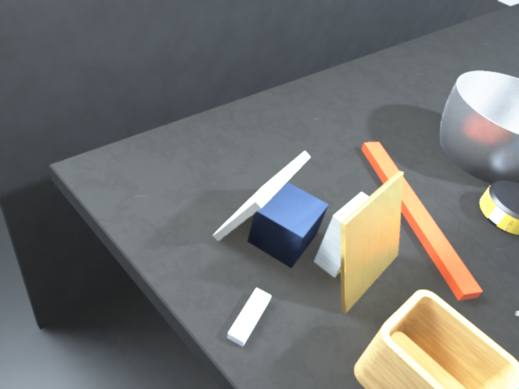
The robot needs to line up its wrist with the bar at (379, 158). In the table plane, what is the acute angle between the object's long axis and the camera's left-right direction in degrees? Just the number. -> 75
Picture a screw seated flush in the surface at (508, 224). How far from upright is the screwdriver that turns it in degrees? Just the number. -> 90
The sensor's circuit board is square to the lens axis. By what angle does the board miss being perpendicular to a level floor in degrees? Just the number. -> 43
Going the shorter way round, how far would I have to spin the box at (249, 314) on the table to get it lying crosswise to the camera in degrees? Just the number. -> 64
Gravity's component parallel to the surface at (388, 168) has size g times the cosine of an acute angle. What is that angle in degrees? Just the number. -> 90
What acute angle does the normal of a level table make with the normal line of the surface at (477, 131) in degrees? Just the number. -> 87
